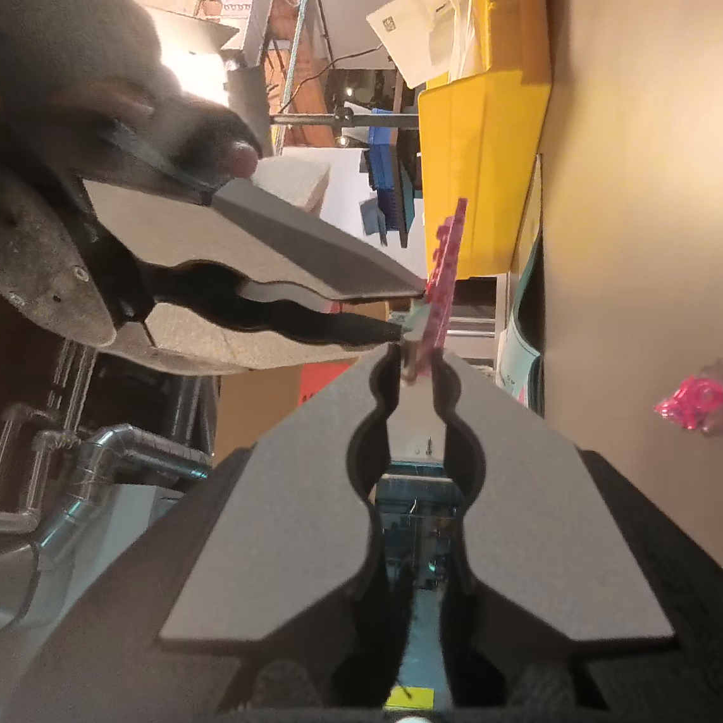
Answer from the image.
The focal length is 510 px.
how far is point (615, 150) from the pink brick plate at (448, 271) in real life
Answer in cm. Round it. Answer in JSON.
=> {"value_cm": 12}
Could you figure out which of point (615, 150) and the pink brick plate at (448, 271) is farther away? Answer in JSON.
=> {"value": "point (615, 150)"}
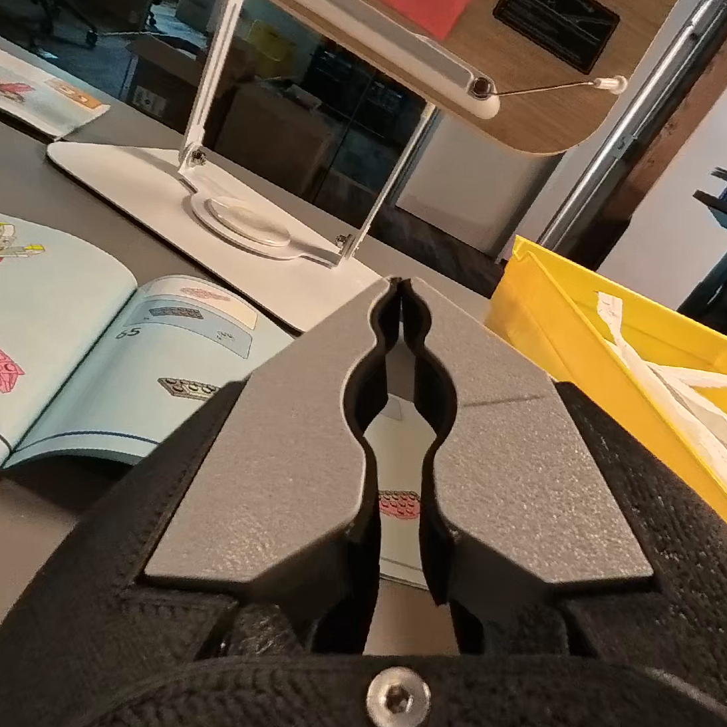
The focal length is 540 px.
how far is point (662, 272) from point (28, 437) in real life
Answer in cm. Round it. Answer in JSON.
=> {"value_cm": 515}
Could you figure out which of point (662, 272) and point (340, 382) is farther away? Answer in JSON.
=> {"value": "point (662, 272)"}
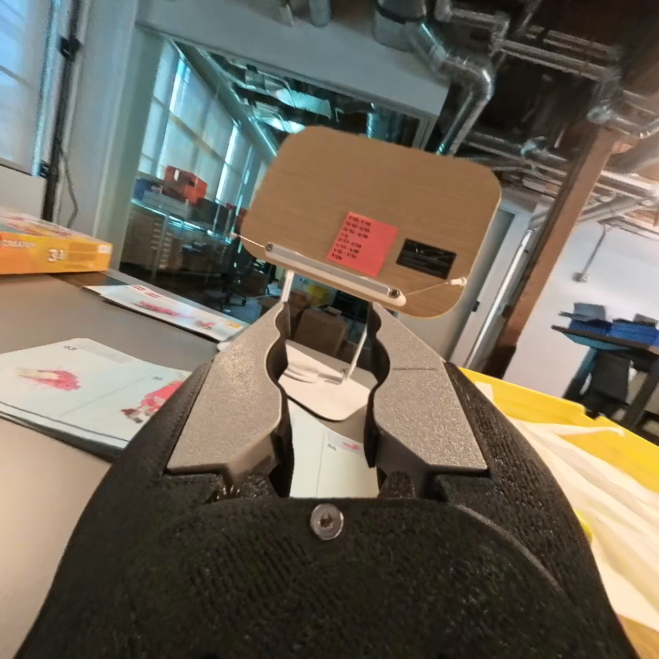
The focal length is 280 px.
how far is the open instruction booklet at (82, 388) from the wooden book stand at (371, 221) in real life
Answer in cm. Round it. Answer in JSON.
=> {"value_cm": 38}
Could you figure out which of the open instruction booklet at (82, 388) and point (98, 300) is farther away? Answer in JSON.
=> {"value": "point (98, 300)"}
